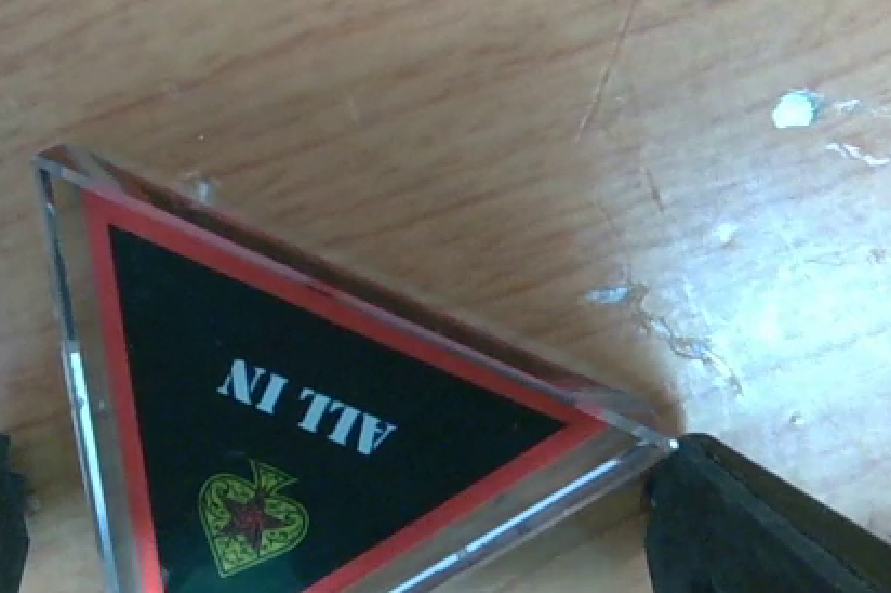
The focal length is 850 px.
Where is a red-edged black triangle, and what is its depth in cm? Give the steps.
Position in the image: (310, 436)
Edge pixels: (119, 443), (537, 389)
Span in the image = sqrt((537 - 119)**2 + (443 - 389)**2) = 421 px
True span ~ 4.5 cm
Depth = focal length * true span / span in the image = 850 * 4.5 / 421 = 9.1 cm
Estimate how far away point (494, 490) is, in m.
0.091
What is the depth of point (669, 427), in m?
0.094
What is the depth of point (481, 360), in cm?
8.9
